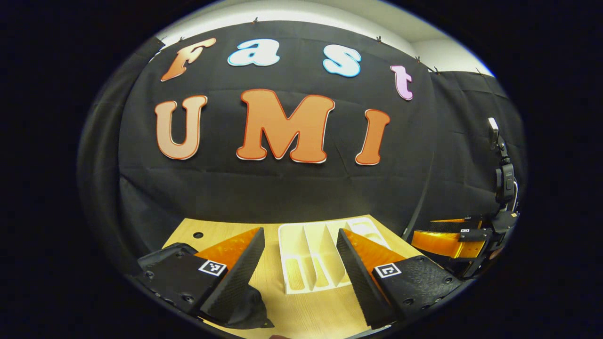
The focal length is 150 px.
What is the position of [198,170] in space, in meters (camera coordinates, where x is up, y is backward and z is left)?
(0.007, -0.628, 0.507)

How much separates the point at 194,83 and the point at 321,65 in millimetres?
610

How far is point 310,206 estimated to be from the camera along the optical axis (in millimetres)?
787

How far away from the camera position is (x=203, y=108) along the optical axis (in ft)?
1.72

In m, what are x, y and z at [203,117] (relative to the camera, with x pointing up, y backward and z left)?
(0.279, -0.535, 0.437)

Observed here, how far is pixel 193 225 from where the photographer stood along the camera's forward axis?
686mm

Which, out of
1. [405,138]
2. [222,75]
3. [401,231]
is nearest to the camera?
[222,75]

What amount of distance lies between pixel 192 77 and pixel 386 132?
1031 mm

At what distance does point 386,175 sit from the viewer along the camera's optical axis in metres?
0.75

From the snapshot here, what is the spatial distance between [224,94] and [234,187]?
501mm

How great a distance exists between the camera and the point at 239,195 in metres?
0.72

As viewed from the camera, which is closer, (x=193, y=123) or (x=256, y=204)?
(x=193, y=123)

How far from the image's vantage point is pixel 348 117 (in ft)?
2.04

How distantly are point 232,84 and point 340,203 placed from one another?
2.831 ft

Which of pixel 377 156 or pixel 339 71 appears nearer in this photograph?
pixel 339 71

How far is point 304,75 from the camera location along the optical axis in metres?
0.54

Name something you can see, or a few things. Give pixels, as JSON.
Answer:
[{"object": "schoolbag", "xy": [240, 305]}, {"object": "wooden table", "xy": [305, 316]}, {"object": "white bookshelf", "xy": [325, 254]}]

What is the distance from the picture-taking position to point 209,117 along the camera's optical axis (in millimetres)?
542
